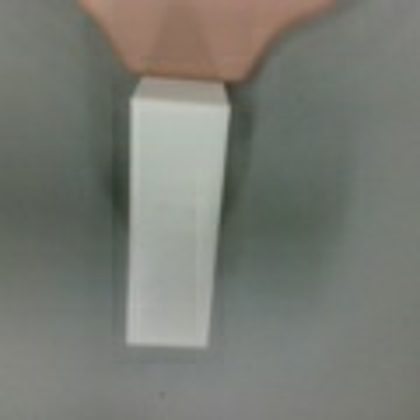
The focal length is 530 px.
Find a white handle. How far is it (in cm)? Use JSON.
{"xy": [173, 215], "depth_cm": 11.2}
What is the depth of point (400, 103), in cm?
14.7
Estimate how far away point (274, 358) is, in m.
0.177
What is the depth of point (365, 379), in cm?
18.1
